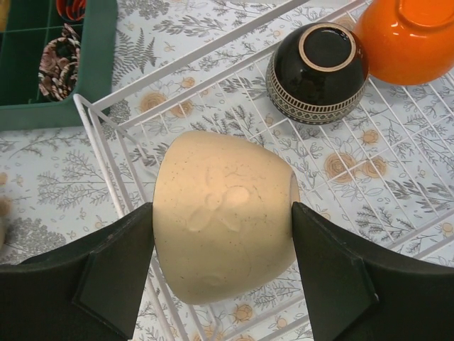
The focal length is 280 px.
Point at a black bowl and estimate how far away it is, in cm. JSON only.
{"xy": [317, 72], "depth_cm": 26.2}
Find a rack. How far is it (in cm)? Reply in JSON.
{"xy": [402, 198], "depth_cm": 32.9}
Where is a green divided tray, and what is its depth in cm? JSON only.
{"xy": [35, 23], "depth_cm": 38.2}
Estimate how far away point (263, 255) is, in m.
0.141
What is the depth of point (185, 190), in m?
0.137
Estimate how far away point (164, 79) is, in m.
0.394
